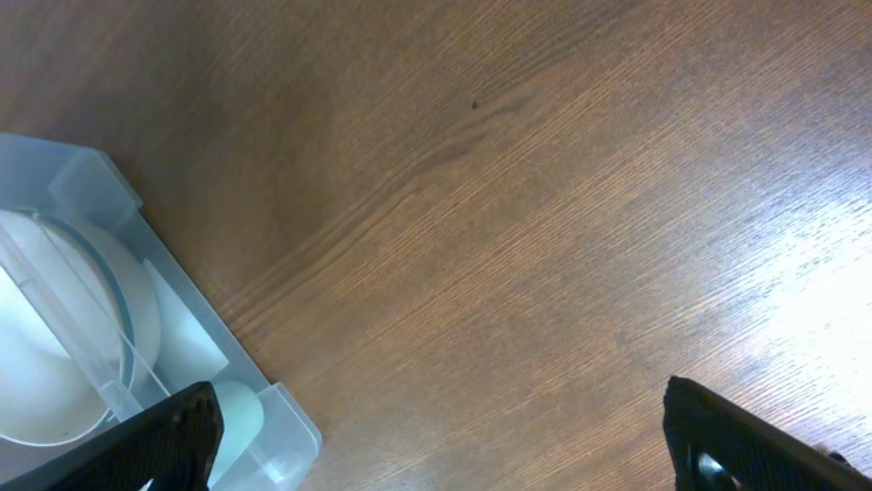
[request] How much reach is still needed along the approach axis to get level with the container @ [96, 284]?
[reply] 21.5 centimeters.
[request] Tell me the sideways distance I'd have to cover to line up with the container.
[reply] Approximately 25.5 centimeters to the left.
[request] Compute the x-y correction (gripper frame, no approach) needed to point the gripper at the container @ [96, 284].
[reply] The gripper should go 25.5 centimeters to the left and 9.4 centimeters down.
